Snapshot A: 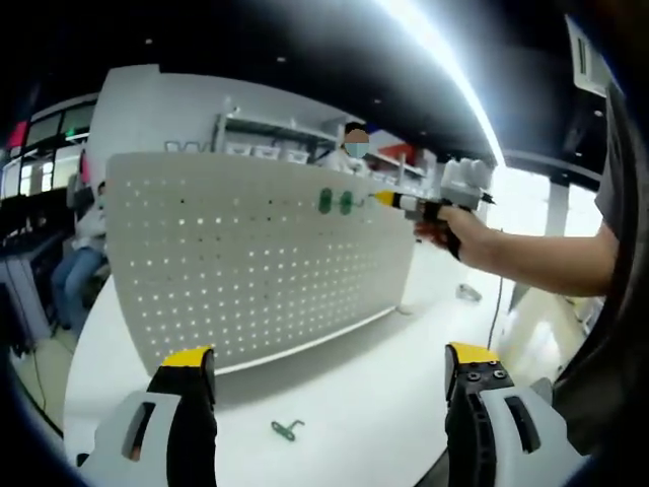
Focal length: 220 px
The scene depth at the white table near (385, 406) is 0.293 m.
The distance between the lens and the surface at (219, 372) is 0.315 m.
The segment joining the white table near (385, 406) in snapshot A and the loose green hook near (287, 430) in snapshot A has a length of 0.176 m.
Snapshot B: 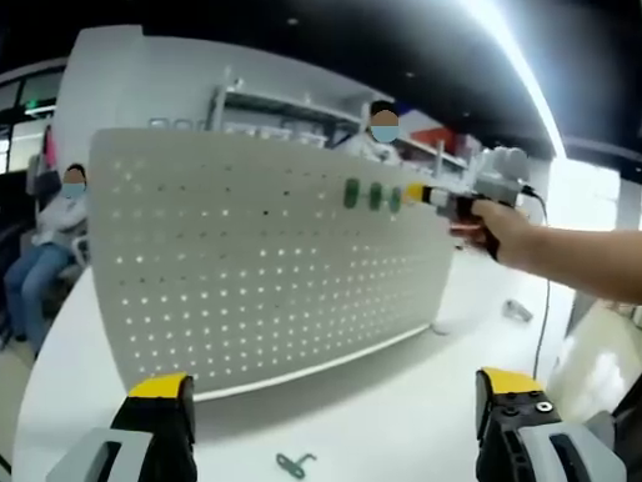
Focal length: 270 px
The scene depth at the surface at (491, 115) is 3.264 m.
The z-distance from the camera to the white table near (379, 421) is 0.327 m.
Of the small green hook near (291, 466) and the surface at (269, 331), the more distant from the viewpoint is the surface at (269, 331).
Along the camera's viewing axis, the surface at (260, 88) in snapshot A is 2.239 m out.
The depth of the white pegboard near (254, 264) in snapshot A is 0.314 m.
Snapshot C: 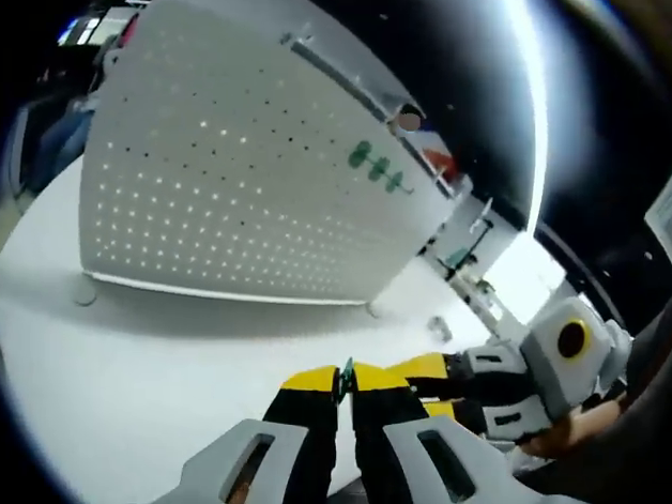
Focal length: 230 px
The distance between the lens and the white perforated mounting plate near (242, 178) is 0.248 m.
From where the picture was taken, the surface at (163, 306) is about 0.259 m away.
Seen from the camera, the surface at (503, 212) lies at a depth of 4.323 m.
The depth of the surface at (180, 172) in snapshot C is 0.200 m.
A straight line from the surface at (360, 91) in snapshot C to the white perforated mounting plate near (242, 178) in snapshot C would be 2.478 m long.
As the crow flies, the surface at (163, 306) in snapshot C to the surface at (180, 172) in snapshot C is 0.197 m.
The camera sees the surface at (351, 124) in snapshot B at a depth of 2.826 m.
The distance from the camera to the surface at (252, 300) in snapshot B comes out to 0.338 m.
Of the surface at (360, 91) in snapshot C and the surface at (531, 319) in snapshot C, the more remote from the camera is the surface at (531, 319) in snapshot C.
